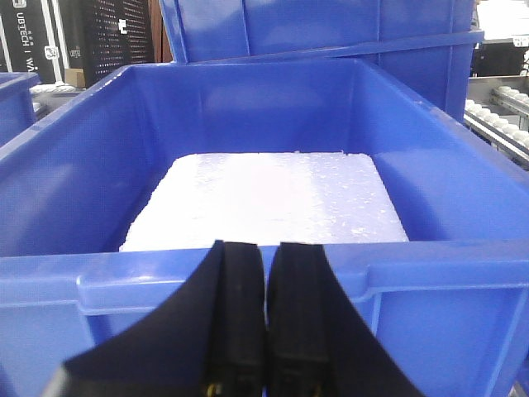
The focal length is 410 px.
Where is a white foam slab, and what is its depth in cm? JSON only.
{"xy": [264, 198], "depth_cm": 40.6}
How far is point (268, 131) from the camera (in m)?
0.617
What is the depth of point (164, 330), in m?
0.075
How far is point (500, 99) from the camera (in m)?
1.194
